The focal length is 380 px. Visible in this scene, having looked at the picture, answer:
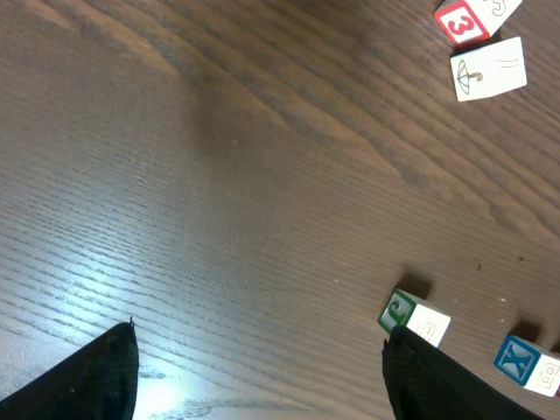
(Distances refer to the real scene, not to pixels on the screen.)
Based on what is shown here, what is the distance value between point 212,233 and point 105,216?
66 mm

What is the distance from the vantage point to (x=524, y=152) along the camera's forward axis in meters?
0.293

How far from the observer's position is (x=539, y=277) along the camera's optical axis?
31.5 cm

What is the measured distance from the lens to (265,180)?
0.806 feet

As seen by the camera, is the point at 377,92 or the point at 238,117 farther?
the point at 377,92

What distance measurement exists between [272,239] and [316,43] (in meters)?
0.129

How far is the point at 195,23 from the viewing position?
22.1 cm

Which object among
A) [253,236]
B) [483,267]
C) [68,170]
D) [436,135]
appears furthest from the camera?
[483,267]

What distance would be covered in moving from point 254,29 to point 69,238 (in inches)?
6.65

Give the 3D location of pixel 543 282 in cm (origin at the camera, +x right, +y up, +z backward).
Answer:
(21.4, -6.0, -31.7)

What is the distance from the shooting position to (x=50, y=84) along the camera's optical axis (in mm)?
206

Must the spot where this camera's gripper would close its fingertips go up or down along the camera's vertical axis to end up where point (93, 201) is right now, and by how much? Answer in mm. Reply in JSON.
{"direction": "up", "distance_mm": 39}

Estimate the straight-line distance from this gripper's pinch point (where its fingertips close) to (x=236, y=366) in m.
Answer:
0.183

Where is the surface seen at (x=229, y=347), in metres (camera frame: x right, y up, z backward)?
(-0.035, -0.094, -0.257)

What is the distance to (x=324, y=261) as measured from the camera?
0.265 meters

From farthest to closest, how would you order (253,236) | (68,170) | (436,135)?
(436,135)
(253,236)
(68,170)

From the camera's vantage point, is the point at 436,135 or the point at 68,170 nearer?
the point at 68,170

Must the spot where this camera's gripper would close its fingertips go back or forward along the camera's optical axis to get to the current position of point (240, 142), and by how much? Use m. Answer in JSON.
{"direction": "forward", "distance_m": 0.143}

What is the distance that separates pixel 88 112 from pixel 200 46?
76 mm

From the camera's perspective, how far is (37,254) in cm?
21.8

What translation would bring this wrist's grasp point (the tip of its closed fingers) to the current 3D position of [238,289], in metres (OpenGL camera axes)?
(-0.022, -0.019, -0.157)

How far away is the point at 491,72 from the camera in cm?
24.2

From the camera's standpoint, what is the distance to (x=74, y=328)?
9.02 inches

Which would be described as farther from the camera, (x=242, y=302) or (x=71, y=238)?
(x=242, y=302)

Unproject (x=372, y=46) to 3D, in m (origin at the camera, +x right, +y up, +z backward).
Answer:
(0.060, 0.107, -0.250)

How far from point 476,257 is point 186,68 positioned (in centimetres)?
25.0

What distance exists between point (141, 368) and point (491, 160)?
28.8 cm
